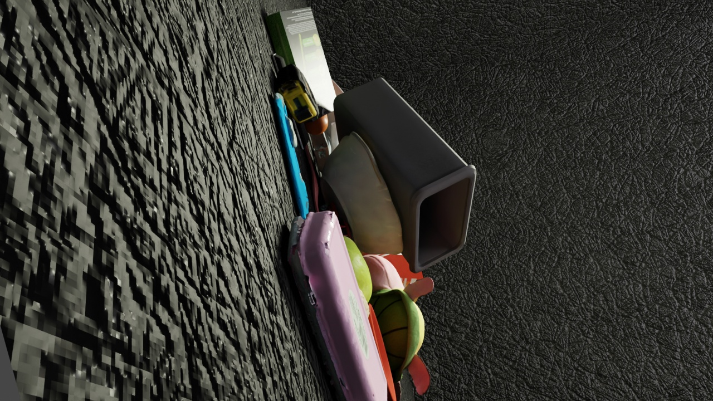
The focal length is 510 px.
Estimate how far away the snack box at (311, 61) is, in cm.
71.9
